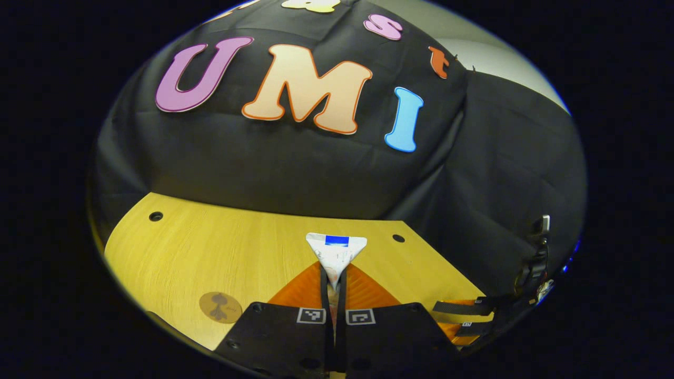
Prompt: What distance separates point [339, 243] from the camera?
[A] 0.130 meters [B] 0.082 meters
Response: A

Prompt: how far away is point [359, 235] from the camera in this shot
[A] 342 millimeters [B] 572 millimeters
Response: B

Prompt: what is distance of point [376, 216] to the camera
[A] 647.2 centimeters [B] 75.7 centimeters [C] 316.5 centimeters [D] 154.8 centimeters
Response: B

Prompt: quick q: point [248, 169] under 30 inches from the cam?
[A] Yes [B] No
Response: A

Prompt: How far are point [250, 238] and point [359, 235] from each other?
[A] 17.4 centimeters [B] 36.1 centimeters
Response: B

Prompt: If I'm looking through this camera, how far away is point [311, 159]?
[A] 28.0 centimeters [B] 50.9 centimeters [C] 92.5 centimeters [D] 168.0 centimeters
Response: B

